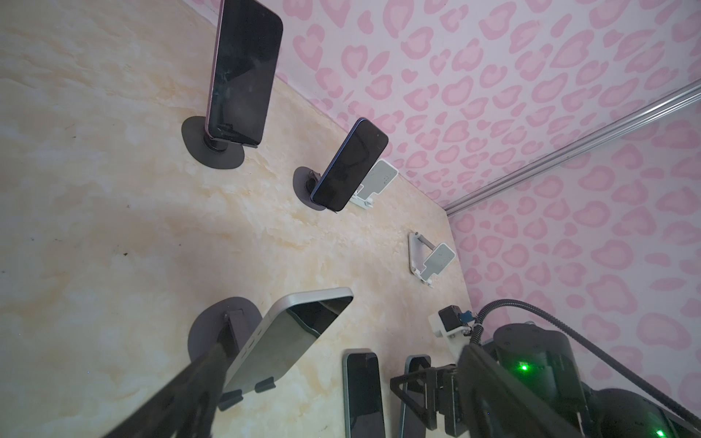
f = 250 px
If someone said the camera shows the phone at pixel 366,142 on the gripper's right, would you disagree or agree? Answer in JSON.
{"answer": "agree"}
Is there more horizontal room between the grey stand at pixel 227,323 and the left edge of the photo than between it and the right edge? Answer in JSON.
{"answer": "no"}
